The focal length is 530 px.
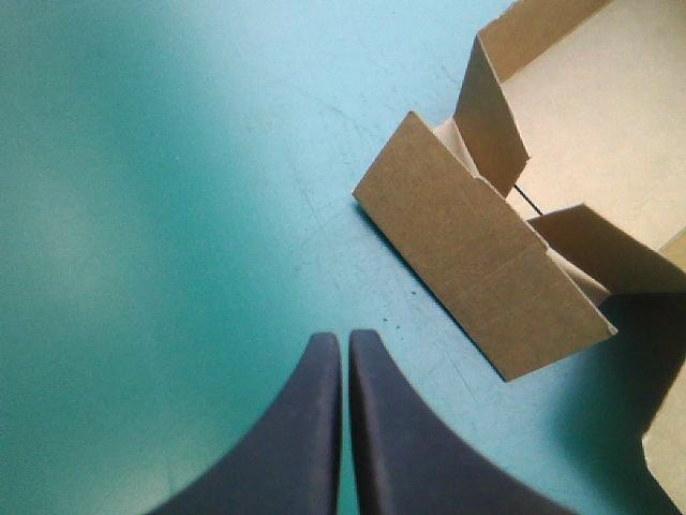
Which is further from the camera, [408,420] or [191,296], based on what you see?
[191,296]

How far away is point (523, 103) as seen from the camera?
1.453ft

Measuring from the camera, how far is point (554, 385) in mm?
378

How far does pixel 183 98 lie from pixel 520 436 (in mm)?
379

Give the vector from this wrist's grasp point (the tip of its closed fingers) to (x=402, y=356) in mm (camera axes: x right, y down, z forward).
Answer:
(45, 61, 269)

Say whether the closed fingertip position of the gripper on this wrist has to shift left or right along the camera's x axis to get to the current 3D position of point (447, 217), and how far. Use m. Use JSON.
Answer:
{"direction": "right", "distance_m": 0.070}

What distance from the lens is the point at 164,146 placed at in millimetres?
451

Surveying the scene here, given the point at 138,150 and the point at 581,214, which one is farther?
the point at 138,150

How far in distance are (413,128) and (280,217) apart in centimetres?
14.1

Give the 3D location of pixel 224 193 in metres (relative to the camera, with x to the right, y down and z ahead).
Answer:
(-0.094, -0.031, 0.436)

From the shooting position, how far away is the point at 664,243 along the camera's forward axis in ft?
1.323

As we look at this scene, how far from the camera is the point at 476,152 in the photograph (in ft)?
1.339

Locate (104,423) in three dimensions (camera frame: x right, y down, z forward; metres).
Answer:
(-0.168, 0.138, 0.384)

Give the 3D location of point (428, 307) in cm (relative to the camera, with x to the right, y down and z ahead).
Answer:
(6.8, 5.8, 40.0)

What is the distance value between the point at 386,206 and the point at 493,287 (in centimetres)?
9.5

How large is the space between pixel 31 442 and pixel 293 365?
19.3cm

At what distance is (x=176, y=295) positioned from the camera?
0.411 metres

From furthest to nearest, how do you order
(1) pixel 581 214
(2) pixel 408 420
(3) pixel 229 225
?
1. (3) pixel 229 225
2. (1) pixel 581 214
3. (2) pixel 408 420

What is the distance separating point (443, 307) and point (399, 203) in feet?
0.291

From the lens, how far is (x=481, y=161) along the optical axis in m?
0.403

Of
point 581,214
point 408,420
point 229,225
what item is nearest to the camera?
point 408,420

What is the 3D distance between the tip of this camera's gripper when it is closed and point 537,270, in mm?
230

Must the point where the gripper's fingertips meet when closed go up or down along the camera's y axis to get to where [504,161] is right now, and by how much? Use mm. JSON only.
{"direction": "up", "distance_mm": 78}

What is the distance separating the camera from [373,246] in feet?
1.367

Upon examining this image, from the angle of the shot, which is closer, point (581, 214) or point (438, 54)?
point (581, 214)

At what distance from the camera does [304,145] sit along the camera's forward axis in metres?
0.446

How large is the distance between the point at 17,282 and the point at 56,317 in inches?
1.75
